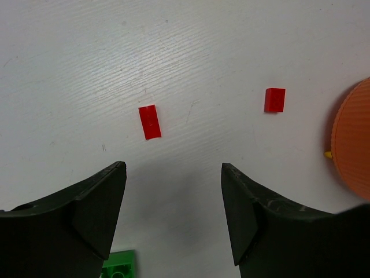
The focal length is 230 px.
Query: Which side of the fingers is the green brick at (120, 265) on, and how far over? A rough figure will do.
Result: 2 inches to the left
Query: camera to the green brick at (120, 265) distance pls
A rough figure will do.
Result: 9 inches
